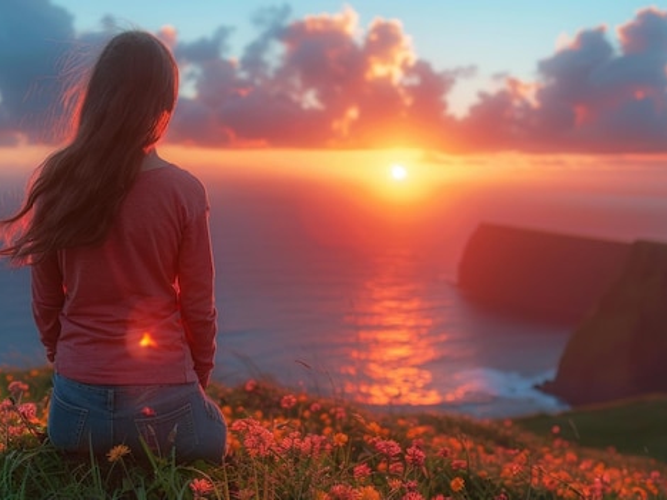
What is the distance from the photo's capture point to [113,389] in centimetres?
379

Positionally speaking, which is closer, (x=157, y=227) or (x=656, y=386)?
(x=157, y=227)

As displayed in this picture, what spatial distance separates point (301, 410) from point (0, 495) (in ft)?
17.9

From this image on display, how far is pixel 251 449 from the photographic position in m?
4.25

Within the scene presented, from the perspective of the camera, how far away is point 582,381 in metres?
65.4

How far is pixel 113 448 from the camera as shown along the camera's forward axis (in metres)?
3.99

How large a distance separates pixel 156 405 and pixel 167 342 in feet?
1.07

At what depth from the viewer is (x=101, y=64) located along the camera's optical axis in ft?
12.2

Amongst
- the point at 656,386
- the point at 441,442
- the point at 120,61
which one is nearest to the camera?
the point at 120,61

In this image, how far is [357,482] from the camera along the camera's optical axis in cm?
481

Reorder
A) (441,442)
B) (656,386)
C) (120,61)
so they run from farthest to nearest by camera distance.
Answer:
(656,386)
(441,442)
(120,61)

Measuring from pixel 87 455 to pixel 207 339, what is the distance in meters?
1.03

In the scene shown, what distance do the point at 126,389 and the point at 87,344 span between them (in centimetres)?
31

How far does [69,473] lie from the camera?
4.35m

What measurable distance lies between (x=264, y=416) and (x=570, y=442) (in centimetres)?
1502

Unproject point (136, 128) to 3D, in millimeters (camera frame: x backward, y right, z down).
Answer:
(-3719, -972, -596)

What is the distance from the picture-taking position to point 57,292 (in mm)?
4146

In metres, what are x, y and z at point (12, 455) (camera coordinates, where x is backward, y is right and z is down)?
(-4.29, -1.83, 1.17)

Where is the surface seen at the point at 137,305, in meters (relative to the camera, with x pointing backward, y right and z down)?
(-3.83, -0.99, 0.28)

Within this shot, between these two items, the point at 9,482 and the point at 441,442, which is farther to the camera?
the point at 441,442

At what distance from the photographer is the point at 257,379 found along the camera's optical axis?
11.0 m

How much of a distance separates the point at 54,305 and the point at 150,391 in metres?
0.82

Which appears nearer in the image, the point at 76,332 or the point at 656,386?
the point at 76,332
